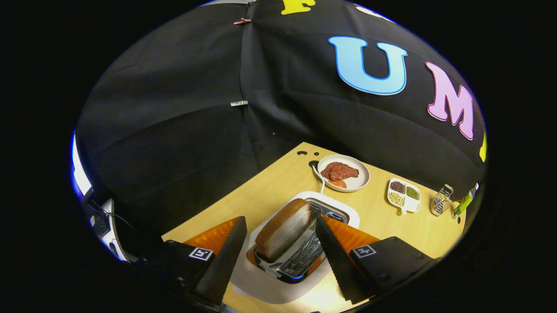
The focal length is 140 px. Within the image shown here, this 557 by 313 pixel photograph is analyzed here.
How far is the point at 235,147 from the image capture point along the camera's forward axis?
31.52 inches

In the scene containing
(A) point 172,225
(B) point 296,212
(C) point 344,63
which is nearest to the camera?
(B) point 296,212

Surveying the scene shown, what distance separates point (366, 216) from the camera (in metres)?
0.334

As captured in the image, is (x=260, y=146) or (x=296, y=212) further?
(x=260, y=146)

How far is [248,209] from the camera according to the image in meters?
0.380

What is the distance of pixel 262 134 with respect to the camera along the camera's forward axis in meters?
0.878

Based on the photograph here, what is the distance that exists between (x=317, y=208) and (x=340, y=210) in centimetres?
3.8

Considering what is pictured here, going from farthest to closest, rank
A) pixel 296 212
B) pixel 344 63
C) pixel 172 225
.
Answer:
pixel 172 225
pixel 344 63
pixel 296 212

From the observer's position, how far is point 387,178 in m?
0.469

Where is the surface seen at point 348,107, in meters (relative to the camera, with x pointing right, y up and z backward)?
(0.288, 0.273, -0.530)

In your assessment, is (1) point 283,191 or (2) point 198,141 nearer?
(1) point 283,191

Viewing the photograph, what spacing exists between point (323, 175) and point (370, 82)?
1.559 ft

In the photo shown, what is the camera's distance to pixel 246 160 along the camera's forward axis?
0.903 meters

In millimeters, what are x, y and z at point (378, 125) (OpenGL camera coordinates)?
(408, 179, -485)

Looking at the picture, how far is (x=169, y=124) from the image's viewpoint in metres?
0.452

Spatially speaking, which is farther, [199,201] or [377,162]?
[199,201]

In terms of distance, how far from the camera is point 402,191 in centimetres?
38.4

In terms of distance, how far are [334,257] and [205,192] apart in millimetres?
803

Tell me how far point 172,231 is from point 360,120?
2.752 feet

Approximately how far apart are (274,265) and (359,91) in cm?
66.5

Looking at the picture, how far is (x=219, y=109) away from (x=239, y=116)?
0.454ft

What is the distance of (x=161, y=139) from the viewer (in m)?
0.445

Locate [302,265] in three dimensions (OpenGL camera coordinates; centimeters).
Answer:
(2.4, -13.8, -12.2)
